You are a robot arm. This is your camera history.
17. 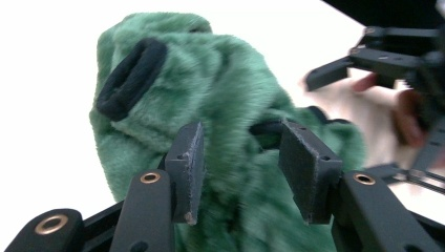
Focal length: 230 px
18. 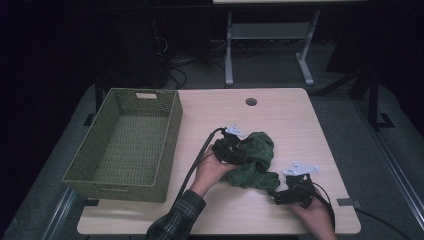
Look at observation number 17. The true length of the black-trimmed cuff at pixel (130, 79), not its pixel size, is 4.5 cm.
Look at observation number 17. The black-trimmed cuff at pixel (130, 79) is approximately 1.7 cm in width.
